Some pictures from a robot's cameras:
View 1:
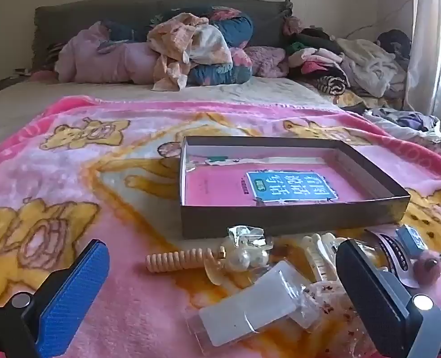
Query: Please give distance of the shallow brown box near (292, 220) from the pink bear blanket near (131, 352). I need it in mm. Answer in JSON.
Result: {"value_mm": 210}
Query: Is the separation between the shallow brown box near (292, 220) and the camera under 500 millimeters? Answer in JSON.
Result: {"value": true}
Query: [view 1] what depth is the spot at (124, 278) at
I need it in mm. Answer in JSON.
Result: {"value_mm": 233}
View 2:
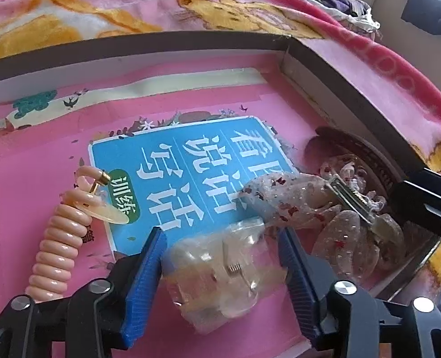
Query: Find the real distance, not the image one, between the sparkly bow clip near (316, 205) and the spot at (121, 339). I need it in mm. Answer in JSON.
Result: {"value_mm": 112}
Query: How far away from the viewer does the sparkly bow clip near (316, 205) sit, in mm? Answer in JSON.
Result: {"value_mm": 139}
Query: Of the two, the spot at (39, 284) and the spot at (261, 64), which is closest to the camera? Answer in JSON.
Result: {"value": "spot at (39, 284)"}
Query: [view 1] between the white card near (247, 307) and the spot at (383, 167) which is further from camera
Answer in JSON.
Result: {"value": "spot at (383, 167)"}
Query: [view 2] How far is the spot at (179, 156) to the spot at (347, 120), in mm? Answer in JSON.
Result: {"value_mm": 148}
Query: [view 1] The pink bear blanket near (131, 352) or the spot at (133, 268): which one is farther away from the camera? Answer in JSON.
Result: {"value": "spot at (133, 268)"}
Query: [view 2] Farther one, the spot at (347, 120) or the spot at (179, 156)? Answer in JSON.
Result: {"value": "spot at (347, 120)"}
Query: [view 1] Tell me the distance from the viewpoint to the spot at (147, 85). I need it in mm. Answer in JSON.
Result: {"value_mm": 1226}
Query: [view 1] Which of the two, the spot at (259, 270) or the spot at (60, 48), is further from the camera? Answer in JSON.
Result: {"value": "spot at (60, 48)"}
